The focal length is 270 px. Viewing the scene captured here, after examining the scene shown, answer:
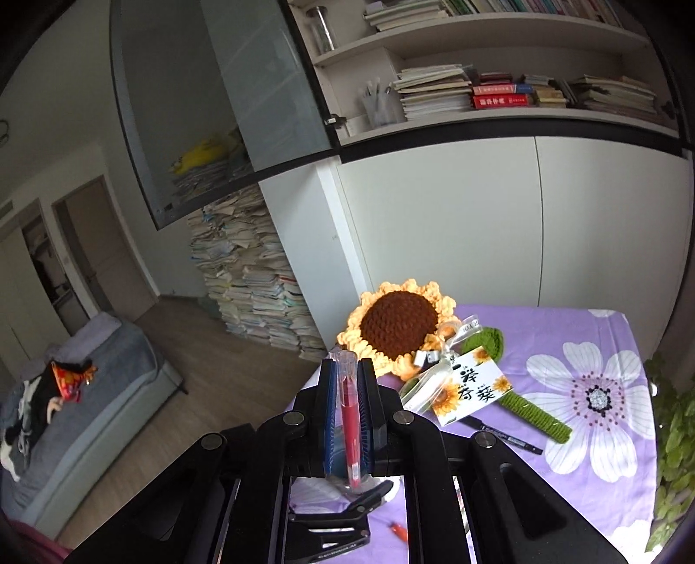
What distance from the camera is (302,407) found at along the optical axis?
89 mm

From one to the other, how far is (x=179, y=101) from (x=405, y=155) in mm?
525

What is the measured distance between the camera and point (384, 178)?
64.9 cm

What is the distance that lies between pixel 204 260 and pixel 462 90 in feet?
4.887

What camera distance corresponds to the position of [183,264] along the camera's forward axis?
2.338m

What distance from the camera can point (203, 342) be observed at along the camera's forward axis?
5.830 ft

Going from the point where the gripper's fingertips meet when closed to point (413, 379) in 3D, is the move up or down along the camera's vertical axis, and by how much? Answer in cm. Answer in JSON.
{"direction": "down", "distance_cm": 8.1}

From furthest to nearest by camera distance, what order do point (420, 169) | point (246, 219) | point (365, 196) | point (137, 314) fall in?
point (137, 314) → point (246, 219) → point (365, 196) → point (420, 169)

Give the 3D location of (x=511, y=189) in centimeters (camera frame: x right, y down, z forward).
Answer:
(39.0, -25.2, 50.4)

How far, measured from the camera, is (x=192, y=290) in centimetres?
254.2

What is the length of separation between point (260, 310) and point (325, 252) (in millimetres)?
703

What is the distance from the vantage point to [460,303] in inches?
29.62

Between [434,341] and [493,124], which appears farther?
[493,124]

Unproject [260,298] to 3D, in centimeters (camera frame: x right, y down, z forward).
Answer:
(-42.9, 0.8, 131.4)

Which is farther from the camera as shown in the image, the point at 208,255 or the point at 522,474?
the point at 208,255

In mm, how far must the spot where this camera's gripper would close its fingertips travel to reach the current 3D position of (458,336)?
308

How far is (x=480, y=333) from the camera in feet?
1.289

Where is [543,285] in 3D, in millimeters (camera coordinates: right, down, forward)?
(540, -30, 585)

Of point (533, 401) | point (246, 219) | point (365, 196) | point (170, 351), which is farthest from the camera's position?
point (170, 351)

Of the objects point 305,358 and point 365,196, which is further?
point 305,358

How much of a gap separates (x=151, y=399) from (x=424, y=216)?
5.116 ft

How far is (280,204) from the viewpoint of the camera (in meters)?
0.779

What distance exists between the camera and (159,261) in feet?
8.816

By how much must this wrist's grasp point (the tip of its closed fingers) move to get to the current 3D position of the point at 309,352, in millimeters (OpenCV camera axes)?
(-183, 240, 1184)

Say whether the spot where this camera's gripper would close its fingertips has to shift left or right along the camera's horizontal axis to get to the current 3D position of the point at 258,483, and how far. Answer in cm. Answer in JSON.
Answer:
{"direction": "left", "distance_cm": 2.3}

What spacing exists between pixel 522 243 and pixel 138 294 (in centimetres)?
415.5

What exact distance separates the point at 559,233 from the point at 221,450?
73.6cm
